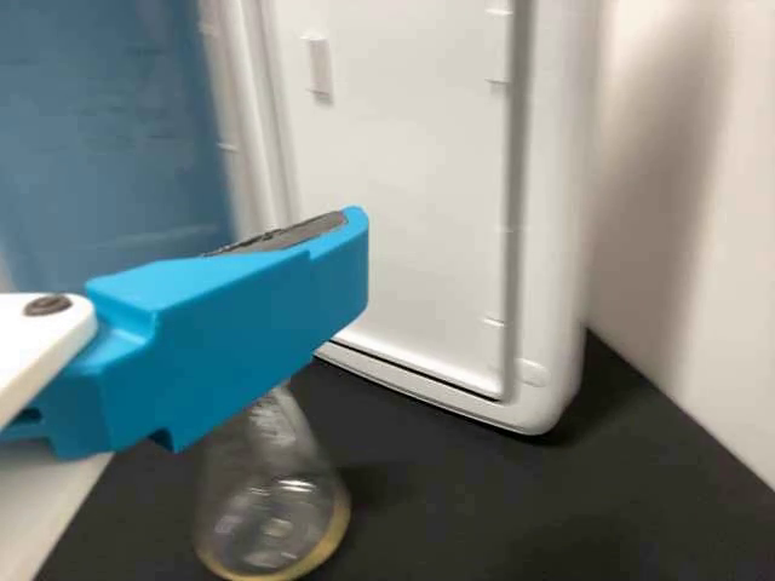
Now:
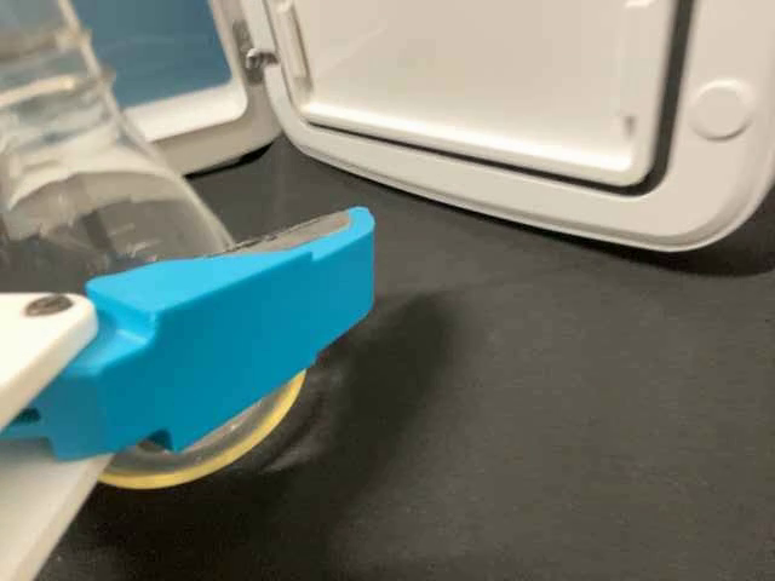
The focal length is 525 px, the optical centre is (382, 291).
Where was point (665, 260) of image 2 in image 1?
[524, 438]
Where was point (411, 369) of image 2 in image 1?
[391, 501]
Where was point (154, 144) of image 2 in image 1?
hidden
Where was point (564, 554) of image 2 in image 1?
out of view
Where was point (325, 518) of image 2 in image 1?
out of view
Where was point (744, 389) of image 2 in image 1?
[554, 509]
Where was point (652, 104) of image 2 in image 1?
[506, 364]
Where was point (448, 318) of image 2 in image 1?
[410, 470]
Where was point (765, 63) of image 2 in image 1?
[548, 357]
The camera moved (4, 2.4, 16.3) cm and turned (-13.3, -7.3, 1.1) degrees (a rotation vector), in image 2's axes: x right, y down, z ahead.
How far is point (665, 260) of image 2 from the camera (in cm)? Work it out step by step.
In image 1: (524, 438)
Lens distortion: small
Without the rotation = (524, 438) rotated by (13.3, 7.3, -1.1) degrees = (594, 312)
Parallax in x = 594 - 665 = -71 px
Pixels from centre = 594 - 382 = 212 px
Depth = (focal length * move right - pixels from centre * move ahead) / parallax = (525 * 4 - 212 * 16.3) / (-71) = (2100 - 3455.6) / (-71) = -1355.6 / (-71) = 19.1 cm
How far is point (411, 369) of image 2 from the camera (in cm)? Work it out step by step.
In image 1: (391, 501)
Lens distortion: small
Without the rotation = (391, 501) rotated by (13.3, 7.3, -1.1) degrees = (459, 370)
Parallax in x = 459 - 411 = 48 px
Pixels from centre = 459 - 382 = 77 px
Depth = (focal length * move right - pixels from centre * move ahead) / parallax = (525 * 4 - 77 * 16.3) / 48 = (2100 - 1255.1) / 48 = 844.9 / 48 = 17.6 cm
